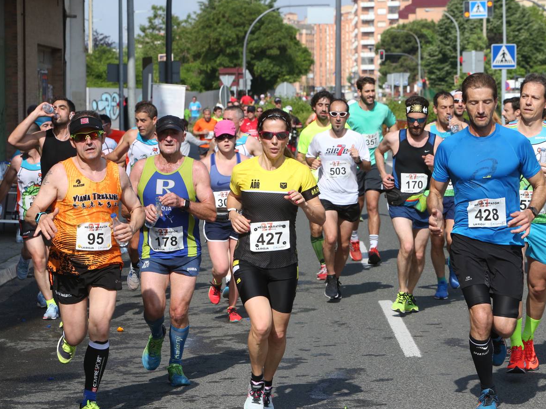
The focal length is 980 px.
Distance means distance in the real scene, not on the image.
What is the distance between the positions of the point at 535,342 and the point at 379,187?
16.0 ft

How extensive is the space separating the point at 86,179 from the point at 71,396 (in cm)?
144

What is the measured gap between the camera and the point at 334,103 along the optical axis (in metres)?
10.1

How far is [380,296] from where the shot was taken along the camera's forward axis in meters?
10.1

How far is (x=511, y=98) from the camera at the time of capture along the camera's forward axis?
9.83 metres

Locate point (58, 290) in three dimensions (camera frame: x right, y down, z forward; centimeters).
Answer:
(-131, 52, 596)

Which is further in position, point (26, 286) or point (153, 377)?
point (26, 286)

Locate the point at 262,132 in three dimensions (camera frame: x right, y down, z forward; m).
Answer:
(-0.06, -0.44, 6.06)

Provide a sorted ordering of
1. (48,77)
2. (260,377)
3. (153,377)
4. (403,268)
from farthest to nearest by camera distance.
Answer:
1. (48,77)
2. (403,268)
3. (153,377)
4. (260,377)

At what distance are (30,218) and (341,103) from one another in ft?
15.6

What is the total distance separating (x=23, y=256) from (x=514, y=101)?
5143 millimetres

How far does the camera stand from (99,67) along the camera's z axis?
199 feet

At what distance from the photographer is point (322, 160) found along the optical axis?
410 inches

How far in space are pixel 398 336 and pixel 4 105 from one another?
18.3 m

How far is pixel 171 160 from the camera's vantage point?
22.3 ft

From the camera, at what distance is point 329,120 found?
11026 millimetres

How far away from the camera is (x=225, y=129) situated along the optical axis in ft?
28.8

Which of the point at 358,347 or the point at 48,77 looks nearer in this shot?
the point at 358,347

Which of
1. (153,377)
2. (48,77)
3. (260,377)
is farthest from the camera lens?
(48,77)

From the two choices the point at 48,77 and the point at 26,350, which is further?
the point at 48,77

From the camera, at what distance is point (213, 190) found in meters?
8.97

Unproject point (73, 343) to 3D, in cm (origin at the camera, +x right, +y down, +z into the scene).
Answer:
(-122, 85, 600)

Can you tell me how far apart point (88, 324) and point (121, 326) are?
9.46 feet
